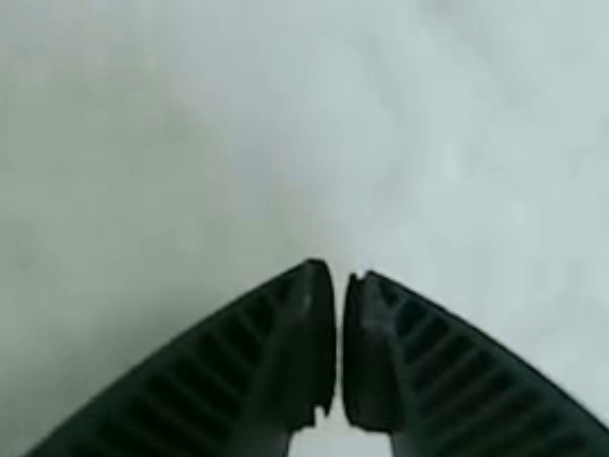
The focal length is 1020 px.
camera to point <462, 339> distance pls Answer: 4.6 inches
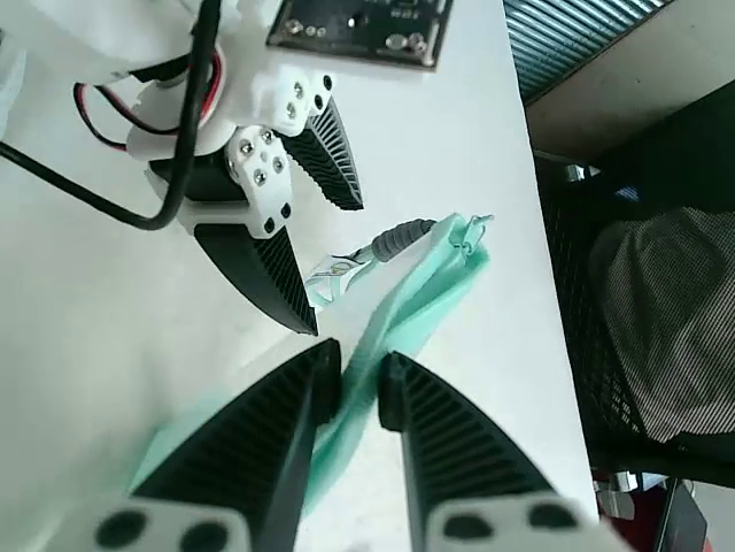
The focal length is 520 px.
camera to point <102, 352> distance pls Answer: 10.7 inches
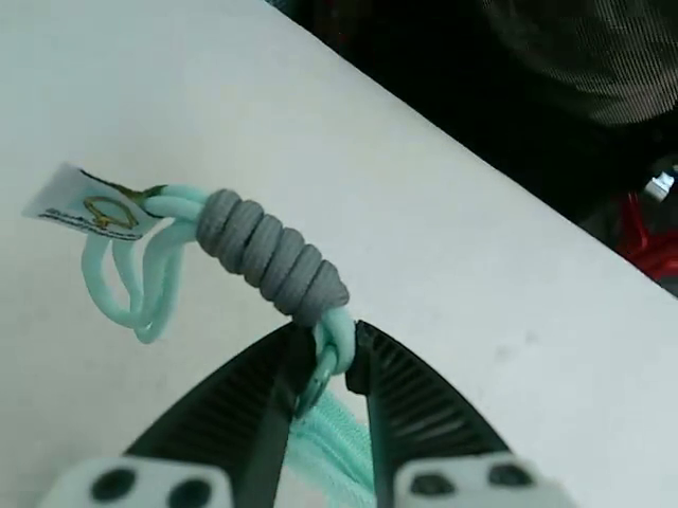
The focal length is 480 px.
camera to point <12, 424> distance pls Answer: 12.0 inches
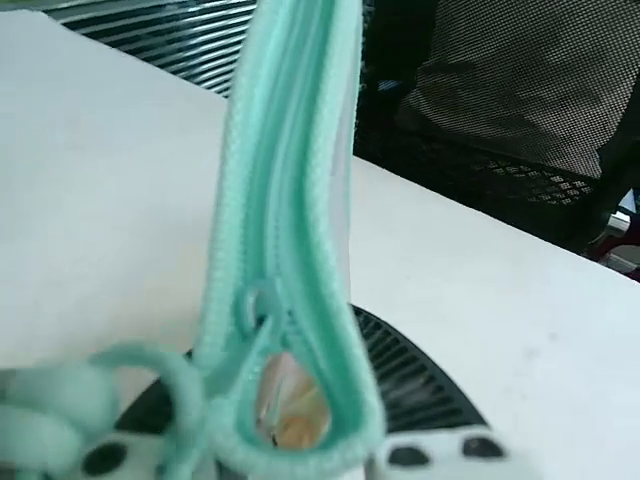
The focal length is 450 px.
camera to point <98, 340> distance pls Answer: 11.0 inches
